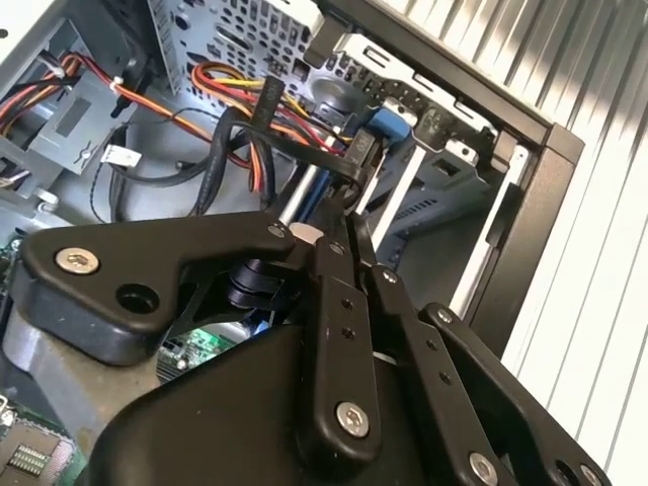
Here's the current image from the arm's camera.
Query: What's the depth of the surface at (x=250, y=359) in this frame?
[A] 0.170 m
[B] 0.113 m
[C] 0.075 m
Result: C
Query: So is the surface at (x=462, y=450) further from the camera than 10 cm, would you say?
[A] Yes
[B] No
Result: B
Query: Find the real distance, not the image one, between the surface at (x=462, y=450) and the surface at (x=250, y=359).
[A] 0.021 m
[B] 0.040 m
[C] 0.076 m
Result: B
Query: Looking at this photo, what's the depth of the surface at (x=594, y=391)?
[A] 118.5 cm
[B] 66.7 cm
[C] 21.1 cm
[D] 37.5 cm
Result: D
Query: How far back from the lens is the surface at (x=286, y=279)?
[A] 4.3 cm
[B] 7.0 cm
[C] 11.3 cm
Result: C
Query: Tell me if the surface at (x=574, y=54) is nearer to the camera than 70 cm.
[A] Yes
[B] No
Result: A
